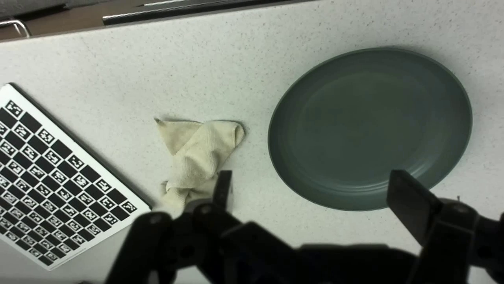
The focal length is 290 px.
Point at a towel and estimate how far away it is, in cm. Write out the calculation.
Pixel: (198, 158)
Edge pixels: (197, 198), (199, 122)
Size in pixels = sqrt((199 - 197)^2 + (198 - 122)^2) = 76 px
True size ≈ 11.8 cm
Distance = focal length * true size / size in pixels = 290 * 11.8 / 76 = 45.0 cm
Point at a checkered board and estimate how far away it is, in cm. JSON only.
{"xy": [59, 177], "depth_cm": 52.4}
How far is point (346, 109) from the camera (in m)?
0.391
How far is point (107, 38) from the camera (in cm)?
38.3
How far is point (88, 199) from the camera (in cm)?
54.3
